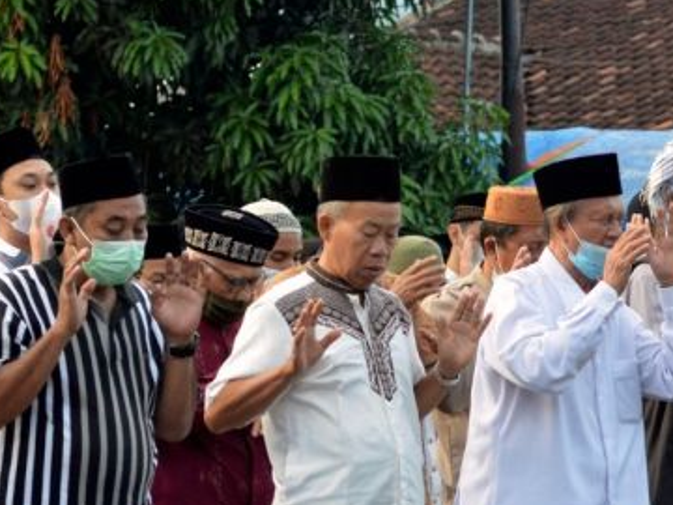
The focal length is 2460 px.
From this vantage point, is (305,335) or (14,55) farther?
(14,55)

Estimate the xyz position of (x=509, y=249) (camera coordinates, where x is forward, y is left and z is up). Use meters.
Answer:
(9.93, -0.70, 0.01)

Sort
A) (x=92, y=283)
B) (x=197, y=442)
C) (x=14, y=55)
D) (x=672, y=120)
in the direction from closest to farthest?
(x=92, y=283) < (x=197, y=442) < (x=14, y=55) < (x=672, y=120)

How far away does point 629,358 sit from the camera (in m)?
7.62

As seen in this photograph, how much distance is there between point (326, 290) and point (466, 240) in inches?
136

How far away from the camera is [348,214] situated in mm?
7521

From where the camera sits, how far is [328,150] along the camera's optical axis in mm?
14091

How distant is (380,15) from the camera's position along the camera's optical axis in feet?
50.4

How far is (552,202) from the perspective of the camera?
7.76 meters

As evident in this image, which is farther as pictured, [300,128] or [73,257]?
[300,128]

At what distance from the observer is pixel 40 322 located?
281 inches

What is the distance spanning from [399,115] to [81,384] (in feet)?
25.4

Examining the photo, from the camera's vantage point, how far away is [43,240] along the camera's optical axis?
7923mm

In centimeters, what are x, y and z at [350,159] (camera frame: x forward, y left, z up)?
(745, -4, 28)

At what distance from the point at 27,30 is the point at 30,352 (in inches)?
285

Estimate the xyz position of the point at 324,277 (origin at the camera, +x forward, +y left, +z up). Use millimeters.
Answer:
(7558, 37, -77)

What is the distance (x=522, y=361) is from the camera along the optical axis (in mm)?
7387

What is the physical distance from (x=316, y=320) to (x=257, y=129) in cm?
692

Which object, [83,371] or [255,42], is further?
[255,42]

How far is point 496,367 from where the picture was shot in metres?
7.55

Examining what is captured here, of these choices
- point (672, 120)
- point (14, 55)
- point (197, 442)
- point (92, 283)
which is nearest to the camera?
point (92, 283)

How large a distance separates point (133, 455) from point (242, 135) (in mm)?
6977

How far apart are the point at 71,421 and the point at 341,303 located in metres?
0.92
